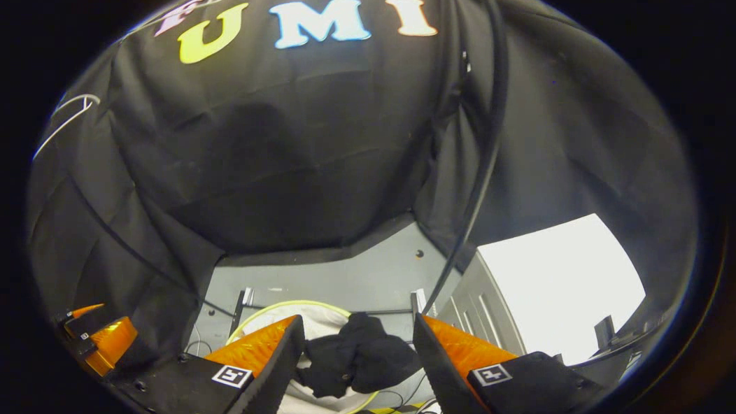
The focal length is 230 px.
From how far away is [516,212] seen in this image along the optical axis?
80.1 cm

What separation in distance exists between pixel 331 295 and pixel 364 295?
16.5 centimetres

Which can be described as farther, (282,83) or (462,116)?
(462,116)

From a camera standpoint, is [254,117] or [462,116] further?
[462,116]

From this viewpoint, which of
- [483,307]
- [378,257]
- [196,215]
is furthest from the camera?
[378,257]

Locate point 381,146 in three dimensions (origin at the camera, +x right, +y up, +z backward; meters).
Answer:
(0.060, 0.296, -0.928)

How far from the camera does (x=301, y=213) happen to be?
39.78 inches

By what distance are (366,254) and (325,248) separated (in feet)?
0.769

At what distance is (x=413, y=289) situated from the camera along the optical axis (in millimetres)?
1026

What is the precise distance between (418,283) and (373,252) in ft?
1.039

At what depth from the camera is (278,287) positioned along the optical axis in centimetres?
100.6

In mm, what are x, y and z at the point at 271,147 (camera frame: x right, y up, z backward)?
(-367, 267, -781)

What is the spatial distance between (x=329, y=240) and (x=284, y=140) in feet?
2.129

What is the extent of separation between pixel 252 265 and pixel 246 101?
95.5cm

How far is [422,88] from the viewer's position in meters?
0.823

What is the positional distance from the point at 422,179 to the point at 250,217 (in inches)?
36.08

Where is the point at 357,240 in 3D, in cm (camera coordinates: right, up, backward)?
(-6.1, -21.7, -124.6)

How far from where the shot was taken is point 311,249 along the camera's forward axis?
1.193 m

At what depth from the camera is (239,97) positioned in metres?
0.621

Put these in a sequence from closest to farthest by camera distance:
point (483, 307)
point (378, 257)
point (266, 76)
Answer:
point (483, 307)
point (266, 76)
point (378, 257)

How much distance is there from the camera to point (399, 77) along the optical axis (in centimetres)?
76.2

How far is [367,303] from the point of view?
0.972m

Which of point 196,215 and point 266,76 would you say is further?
point 196,215
